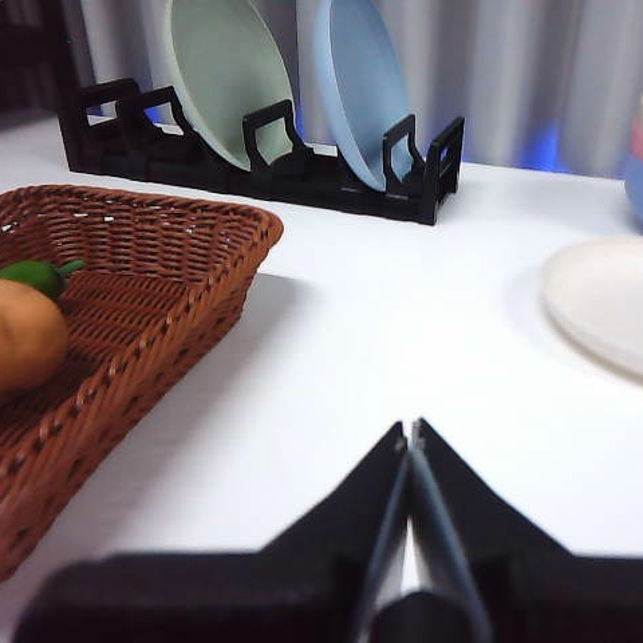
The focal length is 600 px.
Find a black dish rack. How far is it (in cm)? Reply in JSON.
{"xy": [125, 146], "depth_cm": 63.3}
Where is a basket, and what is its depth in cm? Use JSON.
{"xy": [157, 295], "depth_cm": 40.0}
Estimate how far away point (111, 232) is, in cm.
42.2
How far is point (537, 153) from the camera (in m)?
0.765
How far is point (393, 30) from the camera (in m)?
0.716
